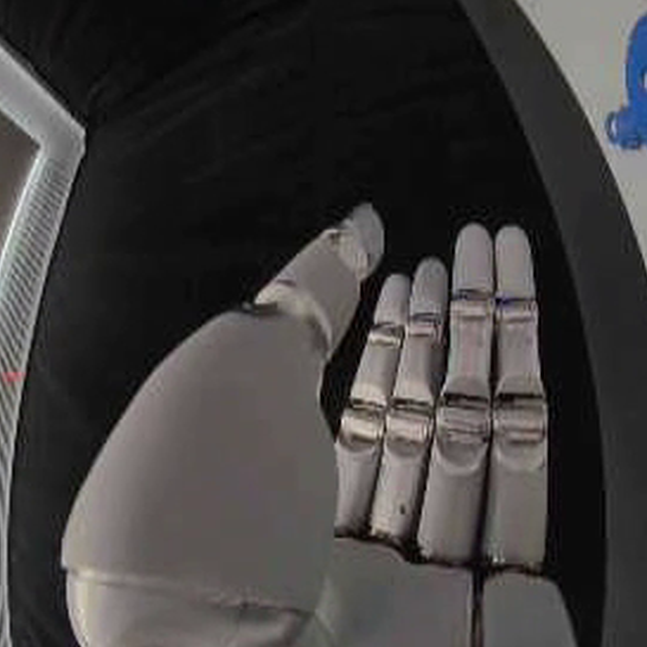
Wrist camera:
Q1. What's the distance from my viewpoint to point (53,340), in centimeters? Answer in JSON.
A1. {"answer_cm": 104}

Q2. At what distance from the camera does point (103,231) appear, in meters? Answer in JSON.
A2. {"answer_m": 1.07}

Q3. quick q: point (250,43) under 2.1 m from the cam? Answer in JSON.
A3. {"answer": true}

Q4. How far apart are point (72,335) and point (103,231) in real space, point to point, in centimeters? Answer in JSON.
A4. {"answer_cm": 35}

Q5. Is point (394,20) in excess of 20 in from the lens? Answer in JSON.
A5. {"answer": true}

